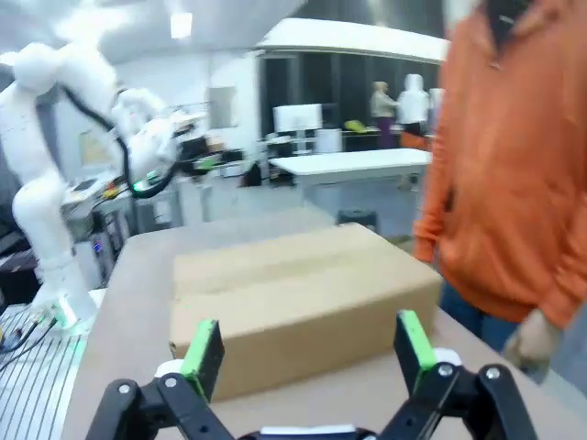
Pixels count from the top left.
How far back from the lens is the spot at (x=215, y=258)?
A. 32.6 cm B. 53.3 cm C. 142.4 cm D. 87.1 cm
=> B. 53.3 cm
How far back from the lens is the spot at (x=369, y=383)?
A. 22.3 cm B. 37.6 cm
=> B. 37.6 cm
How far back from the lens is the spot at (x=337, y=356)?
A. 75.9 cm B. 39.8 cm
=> B. 39.8 cm
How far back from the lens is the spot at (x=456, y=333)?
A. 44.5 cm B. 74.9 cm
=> A. 44.5 cm
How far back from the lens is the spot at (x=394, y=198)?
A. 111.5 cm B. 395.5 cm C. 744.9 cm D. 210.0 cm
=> B. 395.5 cm
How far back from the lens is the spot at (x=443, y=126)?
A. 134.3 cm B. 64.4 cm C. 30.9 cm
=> B. 64.4 cm
